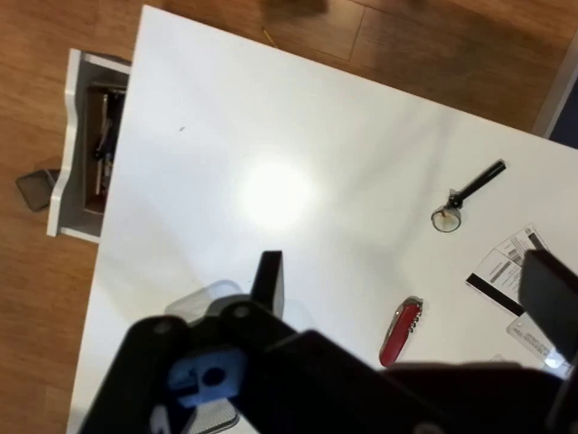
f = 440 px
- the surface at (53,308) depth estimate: 148 centimetres.
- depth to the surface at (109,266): 54 centimetres.
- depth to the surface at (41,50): 126 centimetres.
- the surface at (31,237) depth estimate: 142 centimetres.
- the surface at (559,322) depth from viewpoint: 13 centimetres.
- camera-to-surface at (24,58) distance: 128 centimetres.
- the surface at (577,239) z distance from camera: 46 centimetres.
